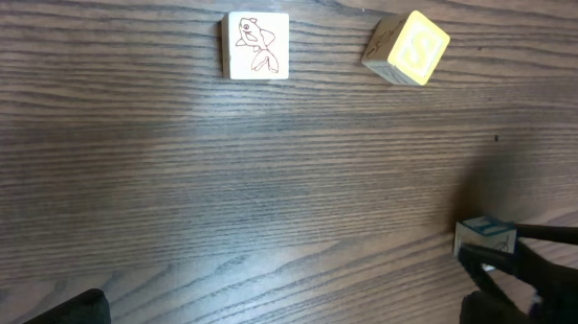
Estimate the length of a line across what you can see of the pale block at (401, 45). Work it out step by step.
Physical size ≈ 4.0 cm
Opposite edges: (376, 31), (436, 64)
Apparent size = √((436 - 376)² + (64 - 31)²) = 68 px
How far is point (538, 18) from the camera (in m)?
0.232
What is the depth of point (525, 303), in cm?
32.7
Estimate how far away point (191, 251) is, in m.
0.218
